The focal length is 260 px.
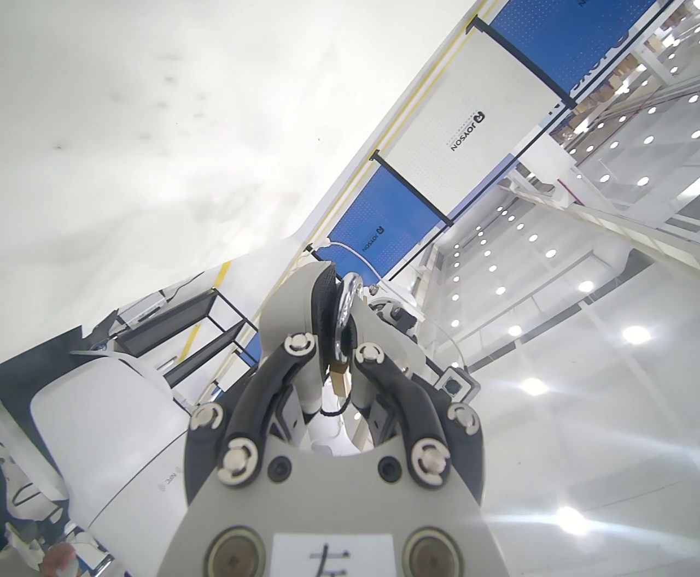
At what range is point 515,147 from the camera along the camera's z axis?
2349 mm

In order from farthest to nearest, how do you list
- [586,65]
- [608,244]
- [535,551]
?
[608,244]
[535,551]
[586,65]

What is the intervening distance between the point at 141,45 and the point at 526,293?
11384 mm

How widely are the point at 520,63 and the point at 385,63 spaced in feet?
9.215

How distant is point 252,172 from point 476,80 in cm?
296.3

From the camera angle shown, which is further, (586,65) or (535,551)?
(535,551)

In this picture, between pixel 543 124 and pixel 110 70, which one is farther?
pixel 543 124

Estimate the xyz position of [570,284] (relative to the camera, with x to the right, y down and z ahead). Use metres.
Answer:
(7.715, -0.134, 8.432)

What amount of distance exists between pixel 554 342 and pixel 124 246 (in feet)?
33.869

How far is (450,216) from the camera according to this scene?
9.360ft

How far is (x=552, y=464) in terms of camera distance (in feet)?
21.154

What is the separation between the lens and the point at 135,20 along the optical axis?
0.117 m

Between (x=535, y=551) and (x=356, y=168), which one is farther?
(x=535, y=551)

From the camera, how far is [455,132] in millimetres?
2514

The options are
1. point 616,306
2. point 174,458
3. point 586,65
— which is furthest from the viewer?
point 616,306

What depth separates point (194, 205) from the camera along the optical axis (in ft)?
0.913

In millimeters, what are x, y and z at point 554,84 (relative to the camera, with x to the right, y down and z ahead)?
(1807, -1729, 2021)

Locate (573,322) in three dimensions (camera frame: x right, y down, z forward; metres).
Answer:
(7.118, 1.013, 7.647)

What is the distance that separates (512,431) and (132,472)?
9702mm

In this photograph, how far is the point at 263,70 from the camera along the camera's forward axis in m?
0.204

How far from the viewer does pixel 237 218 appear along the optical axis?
372 millimetres

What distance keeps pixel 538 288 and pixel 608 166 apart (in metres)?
4.459

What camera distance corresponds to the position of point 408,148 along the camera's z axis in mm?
2770
